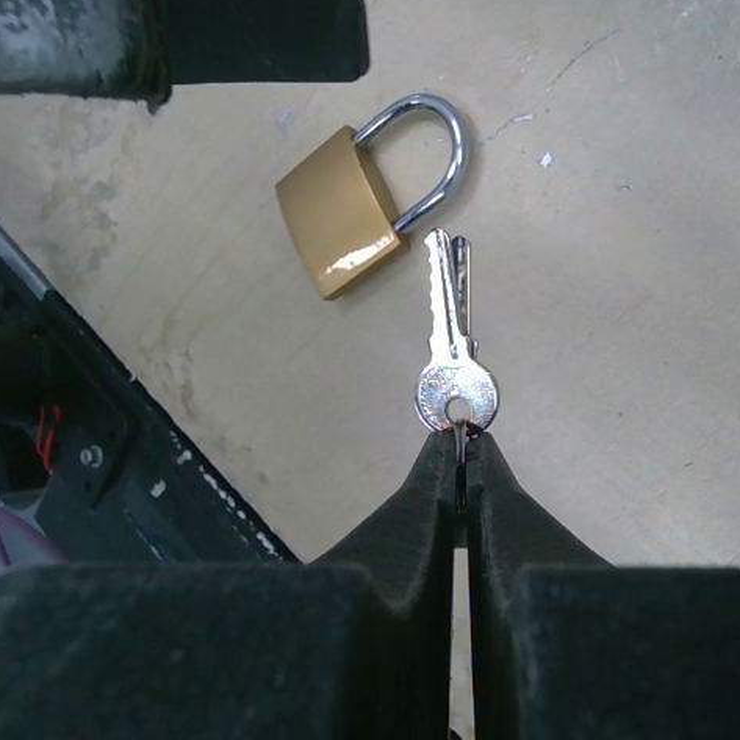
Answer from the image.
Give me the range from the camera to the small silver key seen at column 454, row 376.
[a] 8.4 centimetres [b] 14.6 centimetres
b
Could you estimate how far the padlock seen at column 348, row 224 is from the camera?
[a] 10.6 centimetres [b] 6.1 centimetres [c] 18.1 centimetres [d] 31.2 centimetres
d
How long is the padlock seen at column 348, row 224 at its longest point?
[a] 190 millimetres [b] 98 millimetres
b
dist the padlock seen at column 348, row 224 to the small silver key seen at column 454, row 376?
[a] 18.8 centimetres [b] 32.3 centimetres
a
